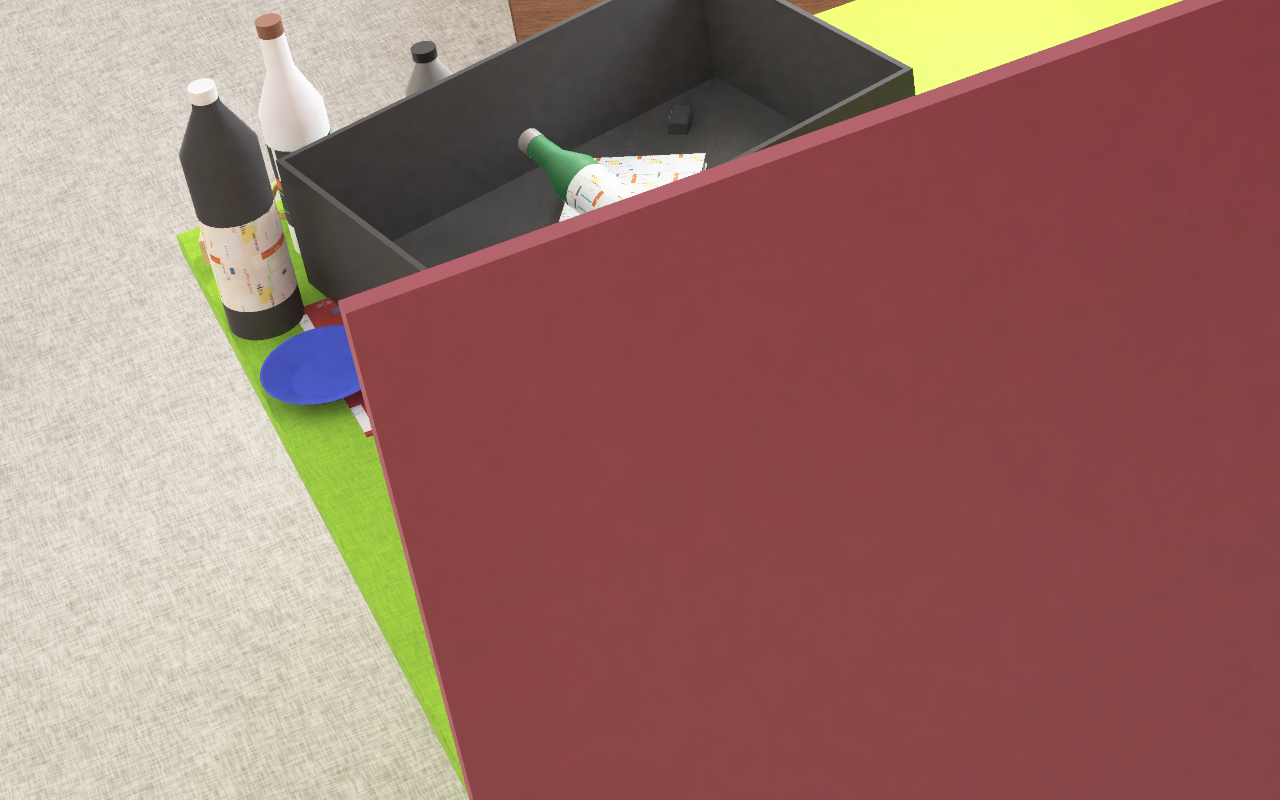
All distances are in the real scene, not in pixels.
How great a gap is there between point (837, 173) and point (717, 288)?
0.133m

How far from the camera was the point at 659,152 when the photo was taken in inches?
128.78

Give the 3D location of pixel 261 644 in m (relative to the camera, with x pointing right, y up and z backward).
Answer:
(-0.532, -0.344, -3.829)

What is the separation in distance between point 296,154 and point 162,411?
4.337 feet

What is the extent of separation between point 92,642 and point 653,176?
1.214 meters

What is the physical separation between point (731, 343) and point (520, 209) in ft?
3.353

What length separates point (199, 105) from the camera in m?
2.929

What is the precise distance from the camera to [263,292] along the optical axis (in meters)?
3.047

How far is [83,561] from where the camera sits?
4034 millimetres

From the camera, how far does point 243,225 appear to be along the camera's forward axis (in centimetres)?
299.1

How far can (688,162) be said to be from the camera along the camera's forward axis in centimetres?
321.5

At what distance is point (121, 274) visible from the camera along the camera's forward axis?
463.2 cm

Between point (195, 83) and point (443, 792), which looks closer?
point (195, 83)

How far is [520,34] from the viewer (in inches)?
170.02

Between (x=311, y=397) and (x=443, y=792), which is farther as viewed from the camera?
(x=443, y=792)

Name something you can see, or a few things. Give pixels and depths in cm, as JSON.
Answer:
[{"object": "bottle", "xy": [238, 219], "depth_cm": 298.5}]

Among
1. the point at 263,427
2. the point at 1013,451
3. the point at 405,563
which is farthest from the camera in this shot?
the point at 263,427

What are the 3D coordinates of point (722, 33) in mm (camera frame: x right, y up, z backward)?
(101, 448, -3325)
